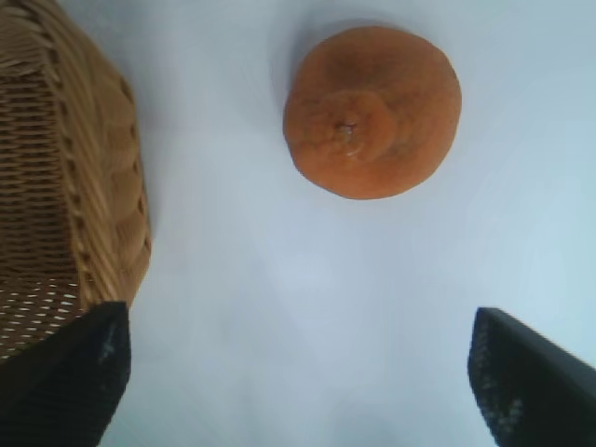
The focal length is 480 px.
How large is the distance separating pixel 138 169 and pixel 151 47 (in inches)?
2.66

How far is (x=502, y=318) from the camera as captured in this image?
0.11m

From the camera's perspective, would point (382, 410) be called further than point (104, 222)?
Yes

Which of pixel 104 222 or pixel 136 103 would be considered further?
pixel 136 103

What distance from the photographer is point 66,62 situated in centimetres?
17.9

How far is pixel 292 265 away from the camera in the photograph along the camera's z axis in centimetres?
29.3

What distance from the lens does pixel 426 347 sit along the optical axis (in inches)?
11.66

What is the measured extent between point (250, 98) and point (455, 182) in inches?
4.90

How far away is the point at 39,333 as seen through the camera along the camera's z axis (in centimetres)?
25.5

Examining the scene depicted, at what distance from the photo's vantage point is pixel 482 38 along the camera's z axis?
0.24 m

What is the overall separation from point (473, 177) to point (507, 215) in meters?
0.03

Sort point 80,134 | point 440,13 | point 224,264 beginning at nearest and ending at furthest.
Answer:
1. point 80,134
2. point 440,13
3. point 224,264

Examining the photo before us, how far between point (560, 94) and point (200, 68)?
192 mm

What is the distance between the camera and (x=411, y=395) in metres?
0.31

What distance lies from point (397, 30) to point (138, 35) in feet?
0.46

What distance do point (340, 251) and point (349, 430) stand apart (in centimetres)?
12.6

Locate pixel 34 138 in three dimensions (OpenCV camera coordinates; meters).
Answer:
(-0.159, -0.045, 0.282)

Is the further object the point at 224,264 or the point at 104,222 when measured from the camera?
the point at 224,264

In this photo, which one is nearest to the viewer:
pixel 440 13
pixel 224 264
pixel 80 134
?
pixel 80 134

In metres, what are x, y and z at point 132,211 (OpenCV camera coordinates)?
(-0.091, -0.001, 0.253)

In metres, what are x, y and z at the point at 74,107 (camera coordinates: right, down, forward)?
(-0.088, -0.041, 0.183)

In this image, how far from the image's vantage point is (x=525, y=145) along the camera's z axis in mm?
256

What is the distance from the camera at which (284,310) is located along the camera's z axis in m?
0.30
